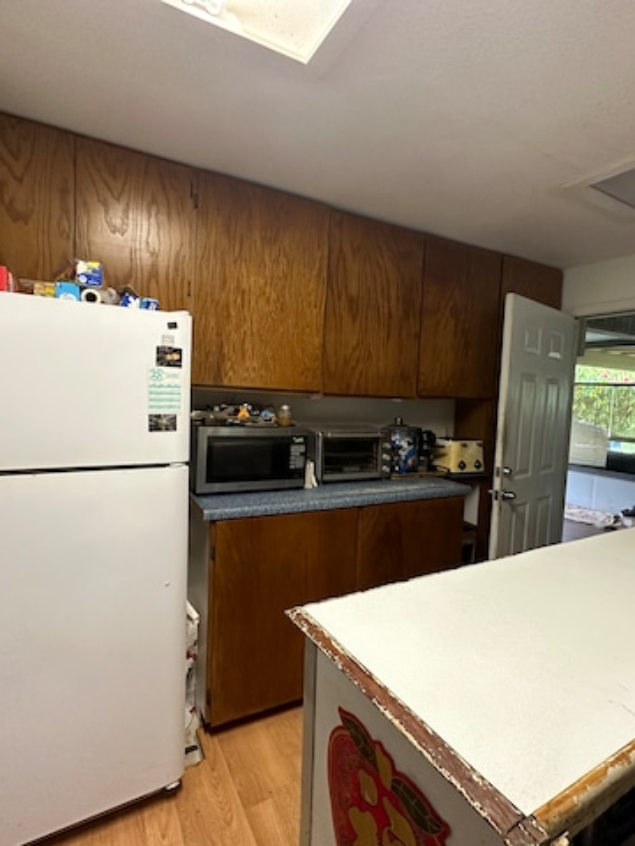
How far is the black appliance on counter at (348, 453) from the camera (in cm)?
217.2
